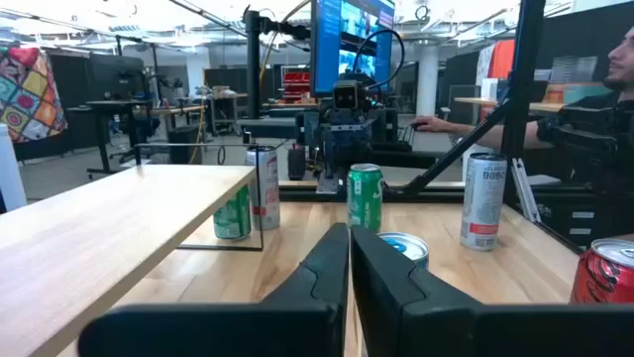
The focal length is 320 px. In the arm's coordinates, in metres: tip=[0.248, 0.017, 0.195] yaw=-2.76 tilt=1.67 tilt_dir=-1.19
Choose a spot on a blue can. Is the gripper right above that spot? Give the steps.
Blue can: pixel (406, 242)
Spot straight below the gripper: below the picture
Gap right in the picture ≈ 0.063 m
Gap up in the picture ≈ 0.156 m
Picture right, in the arm's axes = (cos(yaw), sin(yaw)) = (cos(-2.76), sin(-2.76)) = (-0.928, -0.372)
Picture up, in the arm's axes = (-sin(yaw), cos(yaw)) = (0.372, -0.928)
Move = gap right · picture right + gap up · picture up = 0.063 · (-0.928, -0.372) + 0.156 · (0.372, -0.928) = (0.000, -0.168) m
Target = tip + move = (0.248, 0.017) + (0.000, -0.168) = (0.248, -0.151) m
Length of the move = √(0.000² + (-0.168)²) = 0.168 m
Lined up (within 0.02 m)? 0.168 ≥ 0.02, so no
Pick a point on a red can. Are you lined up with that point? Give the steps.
Red can: pixel (604, 278)
Spot straight below the gripper: below the picture
Gap right in the picture ≈ 0.227 m
Gap up in the picture ≈ 0.137 m
Picture right, in the arm's axes = (cos(yaw), sin(yaw)) = (cos(-2.76), sin(-2.76)) = (-0.928, -0.372)
Picture up, in the arm's axes = (-sin(yaw), cos(yaw)) = (0.372, -0.928)
Move = gap right · picture right + gap up · picture up = 0.227 · (-0.928, -0.372) + 0.137 · (0.372, -0.928) = (-0.160, -0.212) m
Target = tip + move = (0.248, 0.017) + (-0.160, -0.212) = (0.088, -0.195) m
Length of the move = √((-0.160)² + (-0.212)²) = 0.266 m
Lined up (within 0.02 m)? 0.266 ≥ 0.02, so no
